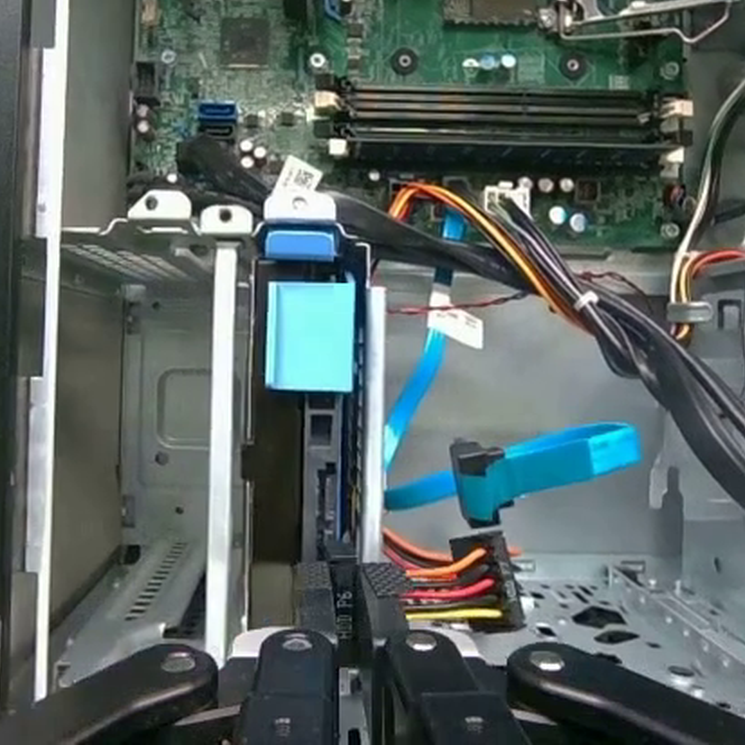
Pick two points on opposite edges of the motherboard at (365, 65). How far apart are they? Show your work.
Actual size ≈ 23.9 cm
Opposite edges: (136, 65), (680, 65)
Size in pixels = 680 − 136 = 544 px
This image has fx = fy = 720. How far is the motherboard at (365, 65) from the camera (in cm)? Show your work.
Depth = focal length × actual size ÷ size in pixels = 720 × 23.9 ÷ 544 = 31.6 cm
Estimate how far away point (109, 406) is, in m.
0.30
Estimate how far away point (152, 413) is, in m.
0.33
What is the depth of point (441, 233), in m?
0.28
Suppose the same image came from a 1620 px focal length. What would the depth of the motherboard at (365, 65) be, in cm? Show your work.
Depth = focal length × actual size ÷ size in pixels = 1620 × 23.9 ÷ 544 = 71.2 cm
